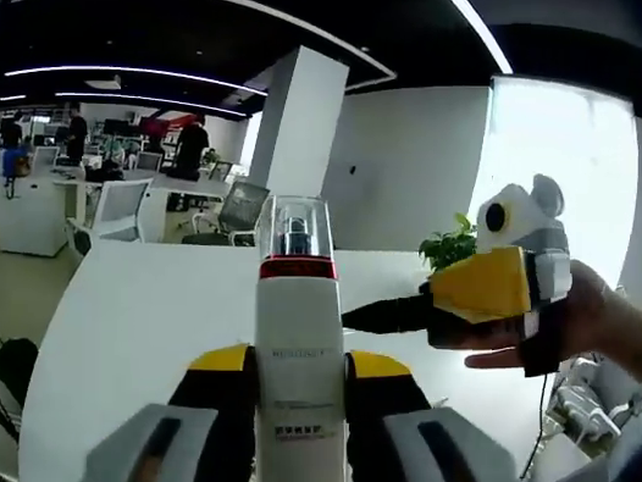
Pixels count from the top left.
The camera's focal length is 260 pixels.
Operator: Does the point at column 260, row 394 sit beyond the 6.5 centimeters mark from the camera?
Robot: Yes.
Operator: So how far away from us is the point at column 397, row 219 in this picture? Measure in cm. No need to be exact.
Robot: 301
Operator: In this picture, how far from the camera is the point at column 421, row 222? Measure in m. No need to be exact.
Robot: 2.74
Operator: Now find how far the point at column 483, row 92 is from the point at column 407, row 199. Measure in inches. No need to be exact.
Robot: 63
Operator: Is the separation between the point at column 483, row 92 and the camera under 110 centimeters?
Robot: No.
